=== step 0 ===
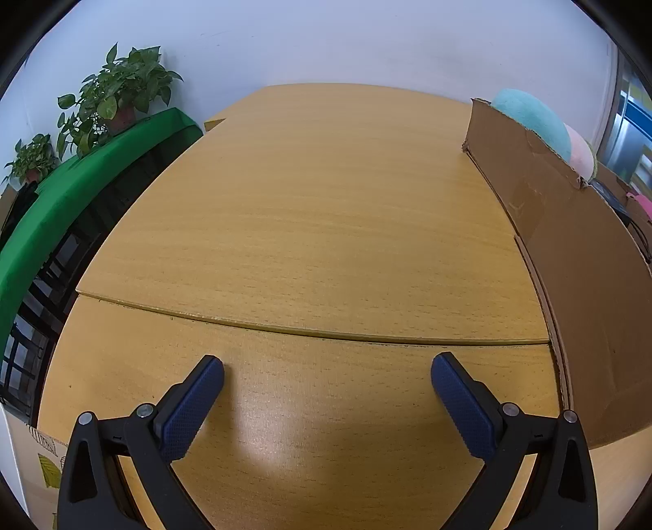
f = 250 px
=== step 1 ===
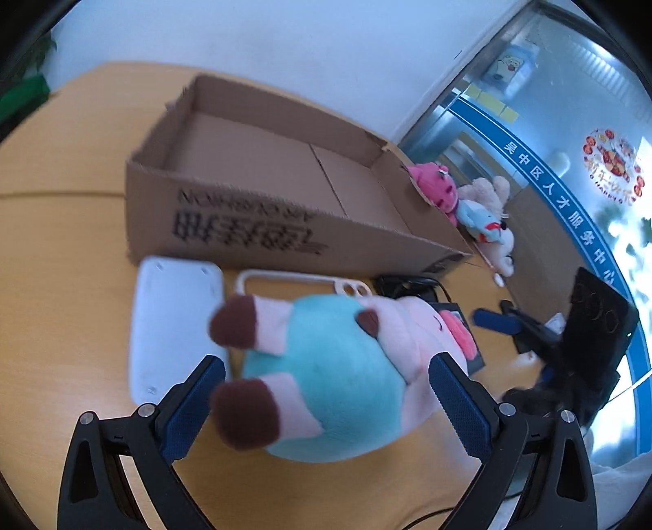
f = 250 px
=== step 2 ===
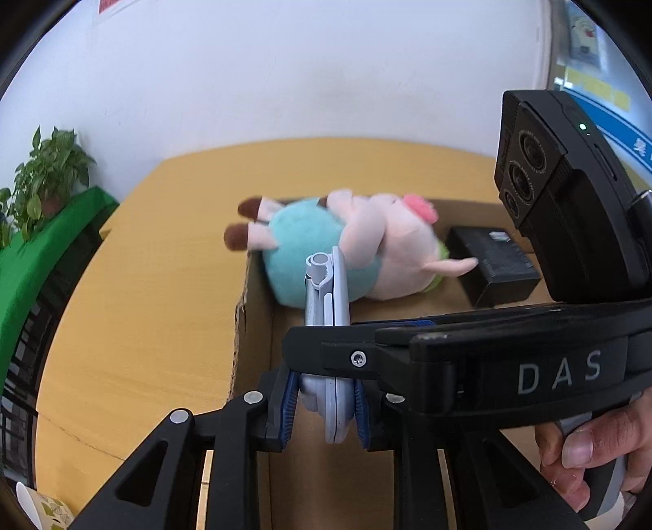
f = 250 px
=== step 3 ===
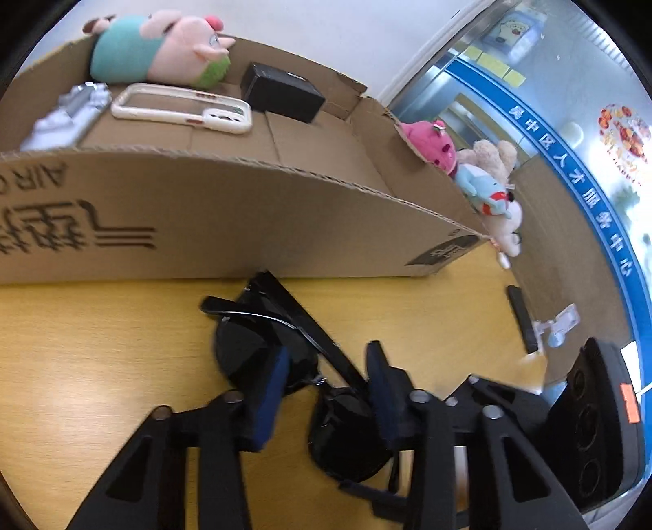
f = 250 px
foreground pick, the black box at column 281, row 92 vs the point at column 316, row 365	point at column 316, row 365
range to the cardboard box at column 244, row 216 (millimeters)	93
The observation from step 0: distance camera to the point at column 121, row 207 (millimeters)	651
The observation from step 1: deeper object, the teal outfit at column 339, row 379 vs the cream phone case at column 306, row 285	cream phone case
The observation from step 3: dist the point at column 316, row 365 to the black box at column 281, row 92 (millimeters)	307
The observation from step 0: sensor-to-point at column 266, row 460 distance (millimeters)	88
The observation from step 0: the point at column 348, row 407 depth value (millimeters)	103
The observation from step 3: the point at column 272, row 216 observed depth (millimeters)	98
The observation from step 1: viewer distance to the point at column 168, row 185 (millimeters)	113
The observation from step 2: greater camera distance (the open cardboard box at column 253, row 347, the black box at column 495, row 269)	black box
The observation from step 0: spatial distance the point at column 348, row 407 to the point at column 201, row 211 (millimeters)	185
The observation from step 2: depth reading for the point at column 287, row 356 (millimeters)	96
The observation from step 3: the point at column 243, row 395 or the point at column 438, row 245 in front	point at column 243, row 395
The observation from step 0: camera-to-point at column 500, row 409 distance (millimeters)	62
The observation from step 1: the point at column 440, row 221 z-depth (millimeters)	409
